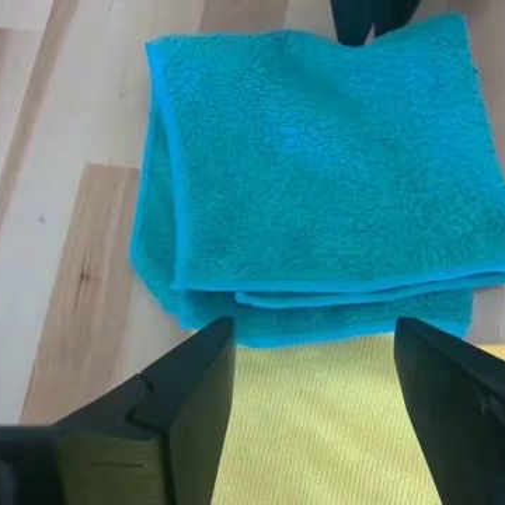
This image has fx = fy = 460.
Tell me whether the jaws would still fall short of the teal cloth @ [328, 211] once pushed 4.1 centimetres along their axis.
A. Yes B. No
A.
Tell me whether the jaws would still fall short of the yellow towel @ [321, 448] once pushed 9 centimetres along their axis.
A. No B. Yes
A.
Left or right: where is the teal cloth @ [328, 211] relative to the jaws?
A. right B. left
A.
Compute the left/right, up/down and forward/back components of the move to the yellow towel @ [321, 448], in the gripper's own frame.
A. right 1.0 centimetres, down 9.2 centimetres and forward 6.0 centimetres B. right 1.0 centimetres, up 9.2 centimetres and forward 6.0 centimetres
A.
